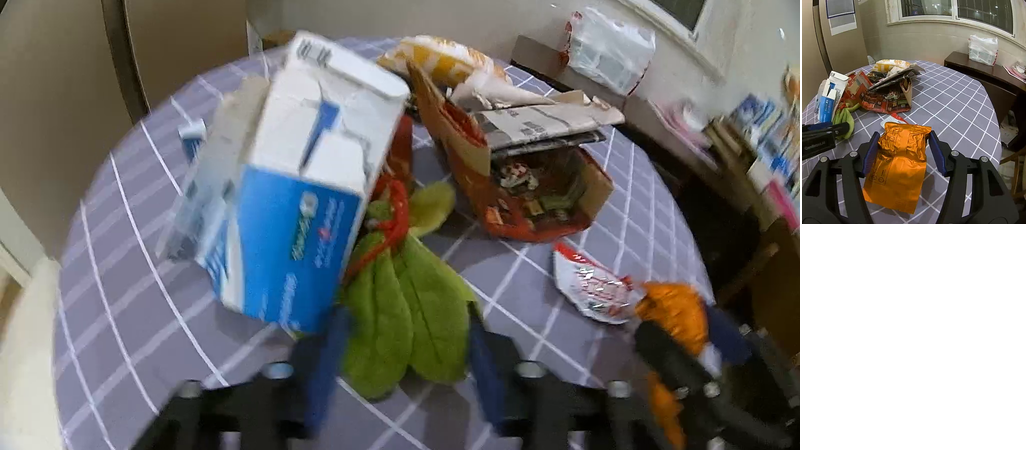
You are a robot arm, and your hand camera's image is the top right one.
(1) If you measured straight from pixel (822, 119) to pixel (946, 185) with a ruler, what would you get? Roughly is fine.
Solution: 10in.
(2) How far does the camera sit from the grey checked tablecloth @ (955, 110)? Roughly is fine.
Solution: 8in.
(3) For pixel (946, 185) and pixel (988, 124), which is farther from the camera?
Solution: Pixel (988, 124).
(4) For my depth test, please say which of pixel (822, 119) and pixel (838, 183) is the farther object.
Solution: Pixel (822, 119).
(5) Roughly how far is the grey checked tablecloth @ (955, 110) from pixel (838, 183) in the actual scene? Roughly is fine.
Solution: 10in.
(6) What is the distance between pixel (814, 99) and pixel (852, 87), measured point to point? Roughly is fine.
Solution: 10in.
